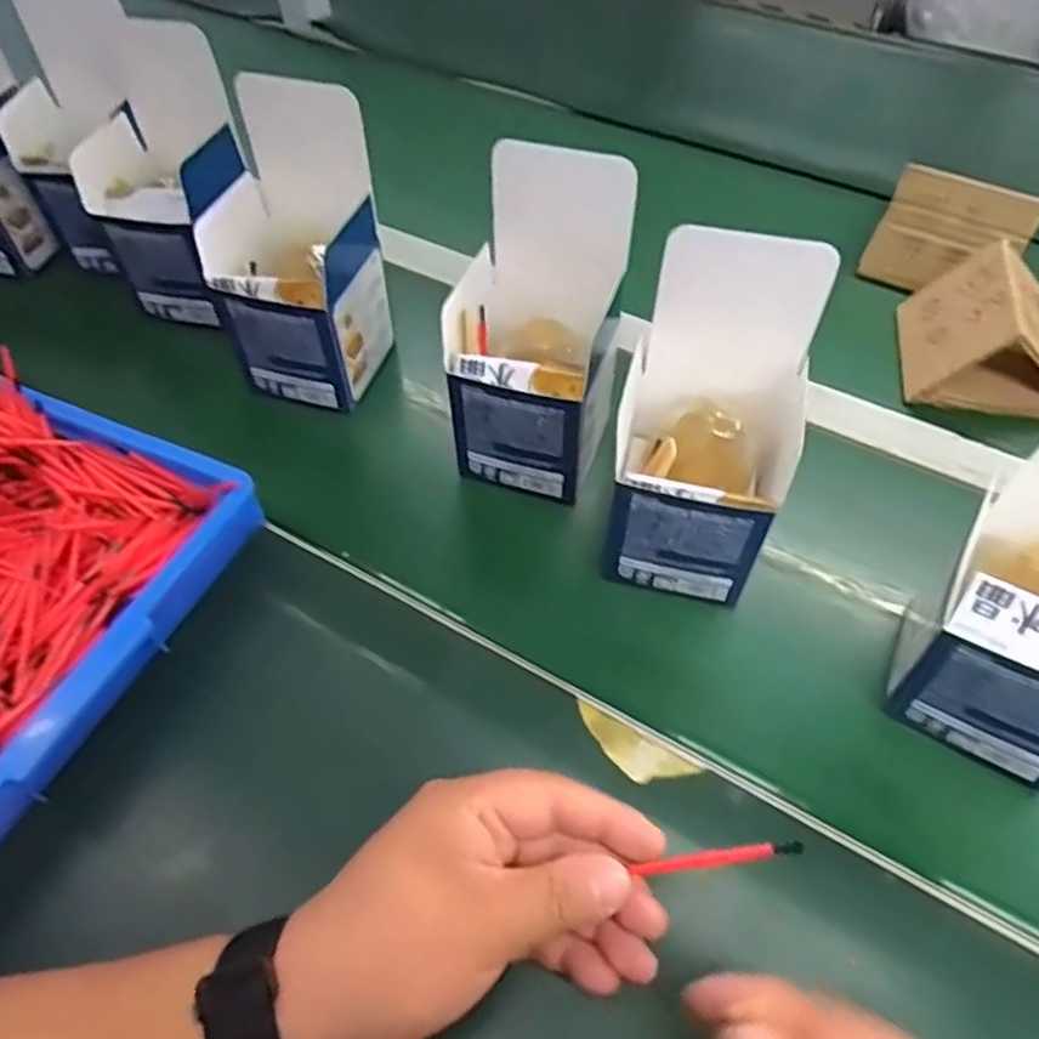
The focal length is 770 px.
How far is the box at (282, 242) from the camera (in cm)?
51.7
